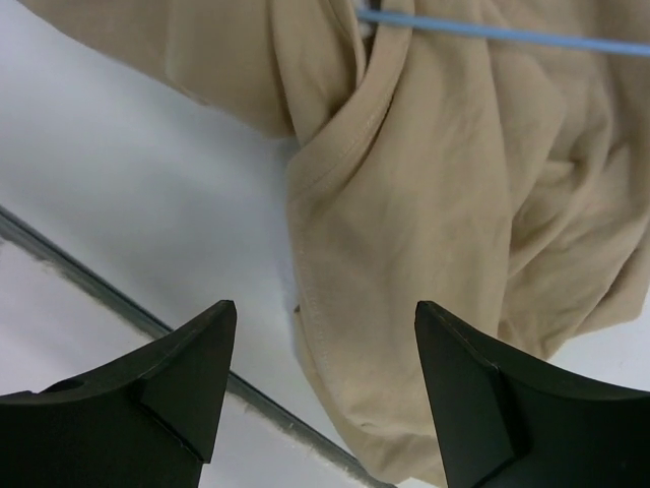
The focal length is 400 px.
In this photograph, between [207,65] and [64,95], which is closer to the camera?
[207,65]

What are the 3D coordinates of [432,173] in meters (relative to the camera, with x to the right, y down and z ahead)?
(0.050, -0.038, 0.199)

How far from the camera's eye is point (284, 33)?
7.21 inches

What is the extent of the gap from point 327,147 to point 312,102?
0.078ft

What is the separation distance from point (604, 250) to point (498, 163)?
0.083m

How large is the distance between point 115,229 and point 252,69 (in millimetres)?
141

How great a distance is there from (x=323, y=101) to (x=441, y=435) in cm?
15.7

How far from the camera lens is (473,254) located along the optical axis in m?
0.201

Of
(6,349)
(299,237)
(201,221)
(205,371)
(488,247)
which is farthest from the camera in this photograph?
(6,349)

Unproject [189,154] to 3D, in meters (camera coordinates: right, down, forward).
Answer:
(-0.086, -0.057, 0.240)

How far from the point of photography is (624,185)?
207 millimetres

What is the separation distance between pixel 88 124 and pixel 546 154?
0.847 feet

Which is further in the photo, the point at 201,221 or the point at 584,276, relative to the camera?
the point at 201,221

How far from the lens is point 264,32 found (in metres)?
0.180

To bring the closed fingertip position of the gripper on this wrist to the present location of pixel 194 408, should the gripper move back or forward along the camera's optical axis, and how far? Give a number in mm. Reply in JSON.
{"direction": "back", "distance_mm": 47}

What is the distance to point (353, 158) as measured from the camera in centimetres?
20.6

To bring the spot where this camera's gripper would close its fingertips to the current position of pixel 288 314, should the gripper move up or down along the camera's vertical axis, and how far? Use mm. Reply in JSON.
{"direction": "down", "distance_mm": 22}

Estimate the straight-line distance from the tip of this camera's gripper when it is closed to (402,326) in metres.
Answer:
0.079

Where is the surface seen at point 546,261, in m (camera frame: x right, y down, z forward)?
(0.122, 0.007, 0.225)

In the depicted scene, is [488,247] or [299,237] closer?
[488,247]

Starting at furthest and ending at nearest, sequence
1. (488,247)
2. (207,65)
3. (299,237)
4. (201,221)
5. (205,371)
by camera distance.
(201,221), (299,237), (488,247), (207,65), (205,371)

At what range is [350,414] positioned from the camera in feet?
0.745

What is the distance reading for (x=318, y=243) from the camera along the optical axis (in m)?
0.217

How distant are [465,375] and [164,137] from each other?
21.8 cm

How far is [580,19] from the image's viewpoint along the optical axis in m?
0.189

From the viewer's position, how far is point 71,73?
9.10 inches

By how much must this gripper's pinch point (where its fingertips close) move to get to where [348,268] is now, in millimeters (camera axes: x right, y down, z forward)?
(12, -11, 66)
